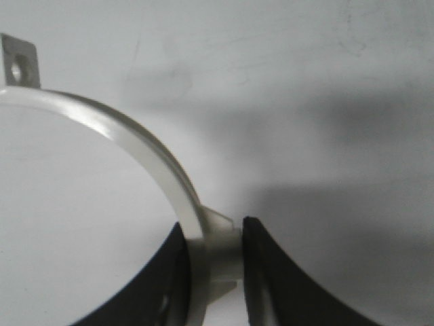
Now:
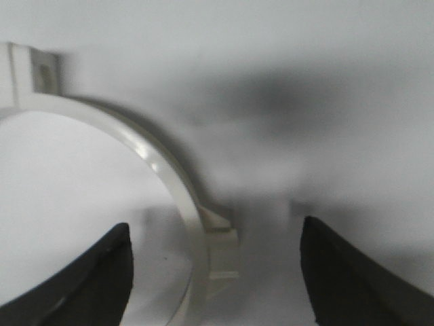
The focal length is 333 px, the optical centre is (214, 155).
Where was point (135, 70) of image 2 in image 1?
out of view
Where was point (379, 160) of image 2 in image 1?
[146, 189]
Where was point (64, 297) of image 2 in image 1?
on the gripper
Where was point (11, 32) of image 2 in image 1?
out of view
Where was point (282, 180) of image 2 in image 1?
[76, 203]
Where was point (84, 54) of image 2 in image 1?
out of view
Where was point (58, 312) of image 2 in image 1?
on the gripper
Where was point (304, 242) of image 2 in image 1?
on the gripper
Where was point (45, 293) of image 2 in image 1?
on the gripper
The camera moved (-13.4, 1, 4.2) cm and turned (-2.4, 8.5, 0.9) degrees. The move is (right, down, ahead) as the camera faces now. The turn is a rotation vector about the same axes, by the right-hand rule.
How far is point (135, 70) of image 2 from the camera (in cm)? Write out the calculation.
Same point in image 1: out of view, so can't triangulate
Depth ~ 12.9 cm
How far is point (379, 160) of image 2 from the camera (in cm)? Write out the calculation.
Same point in image 1: (146, 189)
Lens distortion: small
With the camera's turn undone = (146, 189) rotated by (2.4, -8.5, -0.9) degrees = (93, 178)
Shift in x = 93 - 379 = -286 px
Pixels from centre = 93 - 214 = -121 px
Depth = (focal length * move right - pixels from centre * move ahead) / shift = (333 * (-13.4) - (-121) * 4.2) / (-286) = (-4462.2 - (-508.2)) / (-286) = -3954 / (-286) = 13.8 cm
